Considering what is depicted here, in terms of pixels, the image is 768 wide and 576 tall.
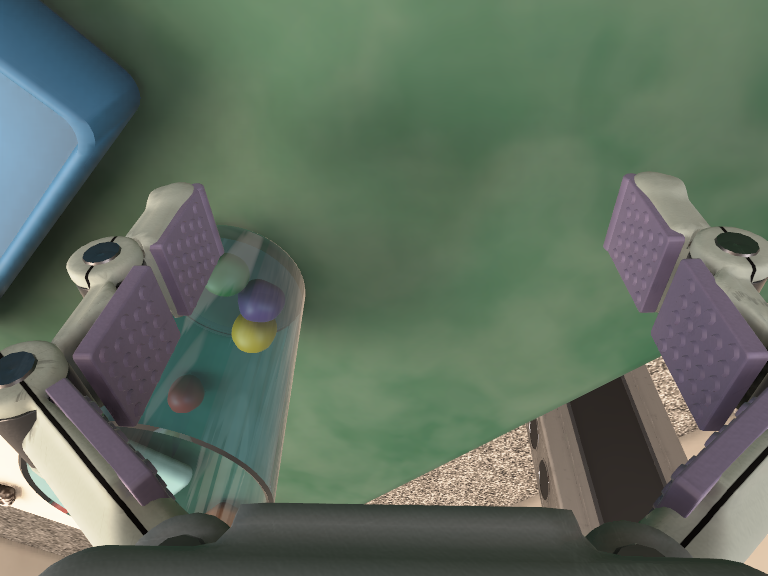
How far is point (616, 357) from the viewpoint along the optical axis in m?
0.230

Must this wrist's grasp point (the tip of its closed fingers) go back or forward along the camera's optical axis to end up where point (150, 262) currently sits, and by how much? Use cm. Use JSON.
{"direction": "back", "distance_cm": 2.2}

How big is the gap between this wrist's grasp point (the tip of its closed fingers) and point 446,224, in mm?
52

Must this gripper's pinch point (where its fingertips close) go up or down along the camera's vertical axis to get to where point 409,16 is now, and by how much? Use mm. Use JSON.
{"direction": "up", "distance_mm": 55}

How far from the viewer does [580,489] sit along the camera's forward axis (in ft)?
2.363

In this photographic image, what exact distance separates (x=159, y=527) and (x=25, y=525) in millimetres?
3072

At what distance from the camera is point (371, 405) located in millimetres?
262

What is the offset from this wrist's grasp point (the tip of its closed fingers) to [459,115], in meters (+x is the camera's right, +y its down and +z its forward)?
(0.017, -0.034, 0.022)

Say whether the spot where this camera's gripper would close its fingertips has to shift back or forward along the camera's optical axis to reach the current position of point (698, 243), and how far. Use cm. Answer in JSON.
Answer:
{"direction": "back", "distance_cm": 3.5}

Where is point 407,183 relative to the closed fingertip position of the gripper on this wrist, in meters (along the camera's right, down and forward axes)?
(0.001, -0.016, 0.038)

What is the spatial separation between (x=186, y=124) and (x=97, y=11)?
0.037 metres

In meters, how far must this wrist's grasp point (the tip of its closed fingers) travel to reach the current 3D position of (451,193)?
0.045

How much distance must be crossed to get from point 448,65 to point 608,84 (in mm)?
48

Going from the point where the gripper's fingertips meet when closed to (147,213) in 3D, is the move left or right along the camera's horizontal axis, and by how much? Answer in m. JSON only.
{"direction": "left", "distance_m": 0.064}

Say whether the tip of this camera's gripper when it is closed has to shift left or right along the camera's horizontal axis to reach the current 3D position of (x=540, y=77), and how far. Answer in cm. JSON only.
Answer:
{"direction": "right", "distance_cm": 4.0}

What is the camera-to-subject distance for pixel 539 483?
81.6cm

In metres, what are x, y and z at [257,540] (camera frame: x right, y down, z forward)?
(-0.013, 0.026, 0.054)

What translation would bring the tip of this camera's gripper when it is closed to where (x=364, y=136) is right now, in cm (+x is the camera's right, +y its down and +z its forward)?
(-1.3, -2.9, 2.8)

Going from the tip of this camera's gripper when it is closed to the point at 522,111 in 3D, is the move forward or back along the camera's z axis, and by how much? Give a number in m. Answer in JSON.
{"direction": "forward", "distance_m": 0.020}

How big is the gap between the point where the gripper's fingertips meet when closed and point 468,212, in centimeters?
5.1
